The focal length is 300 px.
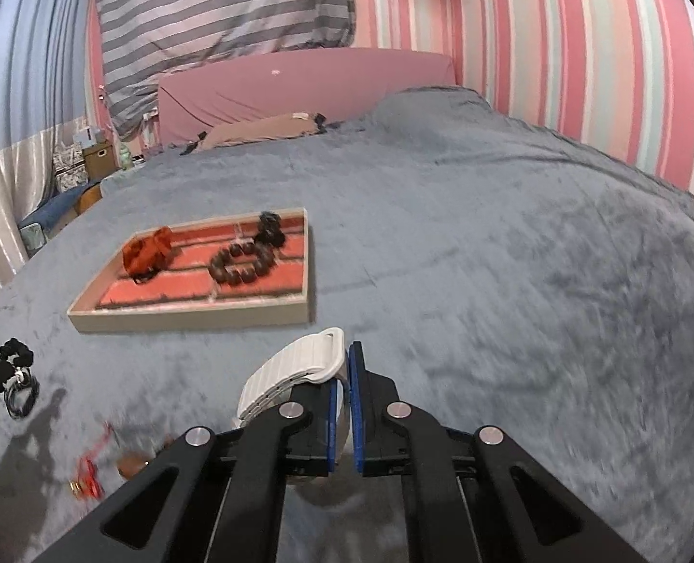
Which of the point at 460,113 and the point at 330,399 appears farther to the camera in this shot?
the point at 460,113

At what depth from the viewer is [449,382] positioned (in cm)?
23.1

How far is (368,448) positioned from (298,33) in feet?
6.906

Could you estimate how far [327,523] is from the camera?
14.6 cm

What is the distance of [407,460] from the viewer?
6.2 cm

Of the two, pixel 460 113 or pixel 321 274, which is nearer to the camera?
pixel 321 274

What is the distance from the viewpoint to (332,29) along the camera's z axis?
1376 mm

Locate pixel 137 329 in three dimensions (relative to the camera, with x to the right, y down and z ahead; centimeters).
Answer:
(-24.0, 5.7, 28.0)

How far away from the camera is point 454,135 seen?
2.490ft

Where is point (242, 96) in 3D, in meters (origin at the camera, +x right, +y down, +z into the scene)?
(-0.642, -1.155, 1.517)

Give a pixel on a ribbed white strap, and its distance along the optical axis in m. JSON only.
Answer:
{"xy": [291, 372], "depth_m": 0.098}

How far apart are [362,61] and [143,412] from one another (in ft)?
6.592

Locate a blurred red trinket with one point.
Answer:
(91, 473)

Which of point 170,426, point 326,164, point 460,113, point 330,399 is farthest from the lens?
point 460,113

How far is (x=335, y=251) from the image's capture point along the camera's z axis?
1.402ft

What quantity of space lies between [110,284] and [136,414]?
0.910ft

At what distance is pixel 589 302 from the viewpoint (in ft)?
0.874

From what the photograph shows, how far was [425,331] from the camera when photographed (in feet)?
0.925

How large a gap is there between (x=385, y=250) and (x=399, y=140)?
85.7 cm
